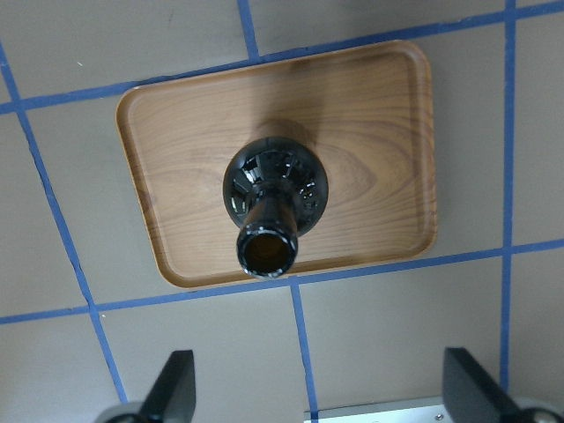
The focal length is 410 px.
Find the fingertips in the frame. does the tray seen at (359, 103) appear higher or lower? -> Higher.
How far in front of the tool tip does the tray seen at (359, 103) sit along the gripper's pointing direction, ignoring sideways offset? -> About 255 mm.
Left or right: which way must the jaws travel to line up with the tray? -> Right.
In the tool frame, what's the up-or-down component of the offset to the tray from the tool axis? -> Up 139 mm.
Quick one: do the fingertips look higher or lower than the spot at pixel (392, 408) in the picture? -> Higher.
